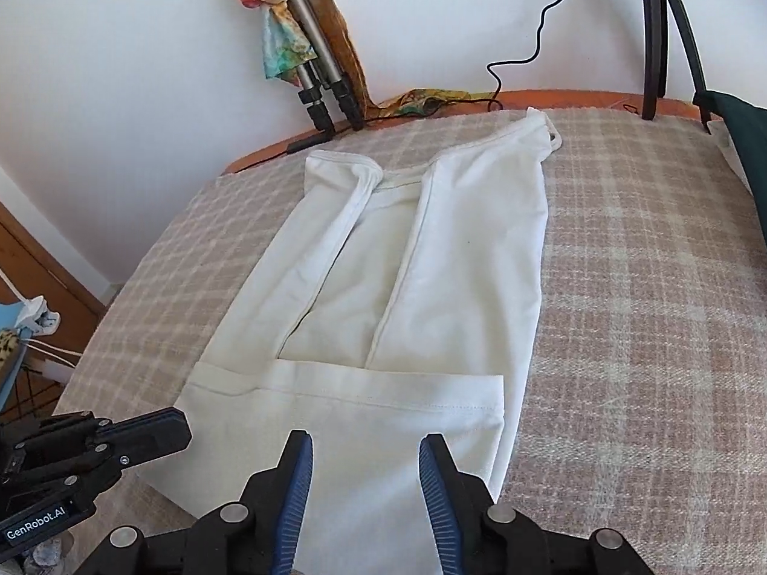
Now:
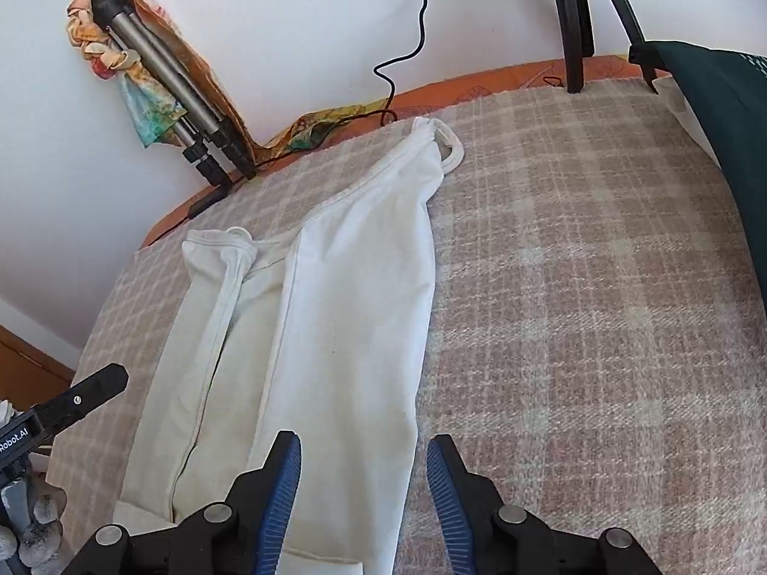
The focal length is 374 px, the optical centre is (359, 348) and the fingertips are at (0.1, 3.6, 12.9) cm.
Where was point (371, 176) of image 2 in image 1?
[497, 136]
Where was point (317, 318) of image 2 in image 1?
[453, 221]
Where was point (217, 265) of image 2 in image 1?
[346, 178]
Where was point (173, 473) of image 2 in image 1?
[283, 333]
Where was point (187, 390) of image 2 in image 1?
[309, 265]
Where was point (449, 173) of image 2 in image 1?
[552, 152]
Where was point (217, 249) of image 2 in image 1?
[347, 165]
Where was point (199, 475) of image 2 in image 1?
[321, 329]
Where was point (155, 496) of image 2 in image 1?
[252, 356]
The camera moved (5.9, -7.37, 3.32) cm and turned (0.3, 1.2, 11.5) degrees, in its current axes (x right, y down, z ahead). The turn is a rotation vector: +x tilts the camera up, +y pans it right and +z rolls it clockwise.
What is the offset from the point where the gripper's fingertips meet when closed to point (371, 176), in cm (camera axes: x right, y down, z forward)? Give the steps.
In image 1: (497, 136)
Lens distortion: too large to triangulate
Depth by eye ≈ 20.2 cm
Right of the camera ≈ 0.7 cm
Down from the camera ≈ -10.1 cm
From the fingertips = (right, down, depth) - fingertips = (0.7, -10.1, 20.2) - (0.1, 3.6, 12.9) = (0.6, -13.7, 7.3) cm
Between the fingers? no
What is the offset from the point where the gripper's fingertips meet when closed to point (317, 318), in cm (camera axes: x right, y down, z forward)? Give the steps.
In image 1: (453, 221)
Lens distortion: too large to triangulate
Depth by eye ≈ 19.1 cm
Right of the camera = (x - centre x) · depth / focal length = (317 - 359) · 19.1 / 374 = -2.1 cm
Down from the camera = (y - centre y) · depth / focal length = (318 - 348) · 19.1 / 374 = -1.5 cm
From the fingertips = (right, down, depth) - fingertips = (-2.1, -1.5, 19.1) - (0.1, 3.6, 12.9) = (-2.2, -5.1, 6.2) cm
Between the fingers? no
